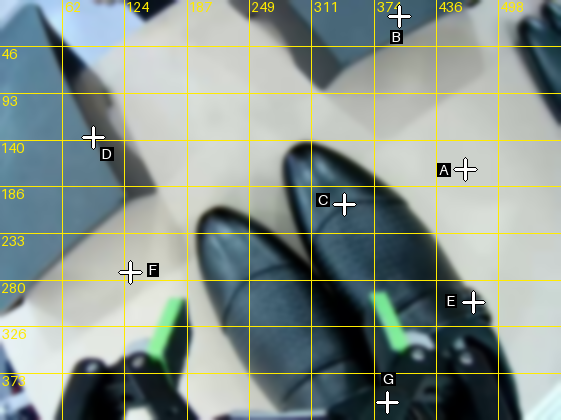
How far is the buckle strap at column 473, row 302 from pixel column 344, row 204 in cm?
10.5
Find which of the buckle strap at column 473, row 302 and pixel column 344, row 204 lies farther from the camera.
pixel column 344, row 204
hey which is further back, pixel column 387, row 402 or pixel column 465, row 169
pixel column 465, row 169
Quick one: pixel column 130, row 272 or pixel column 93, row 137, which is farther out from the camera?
pixel column 130, row 272
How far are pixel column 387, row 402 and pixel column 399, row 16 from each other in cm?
25.1
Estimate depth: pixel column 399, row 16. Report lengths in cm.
20.1
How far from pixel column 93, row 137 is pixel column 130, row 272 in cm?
12.7
